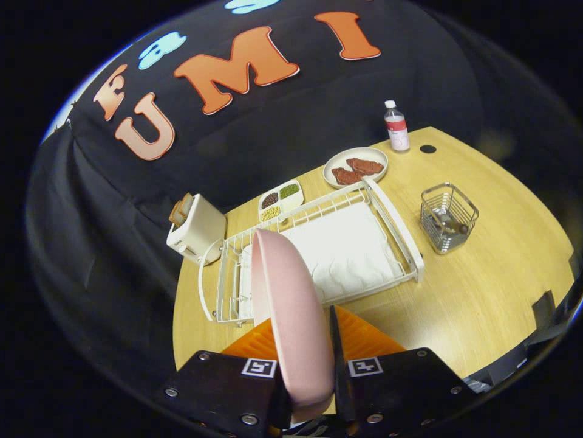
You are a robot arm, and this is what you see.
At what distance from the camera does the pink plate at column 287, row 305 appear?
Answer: 3.4 inches
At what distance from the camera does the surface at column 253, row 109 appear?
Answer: 22.5 inches
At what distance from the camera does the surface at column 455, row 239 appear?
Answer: 9.6 inches
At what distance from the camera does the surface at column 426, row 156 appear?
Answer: 18.3 inches
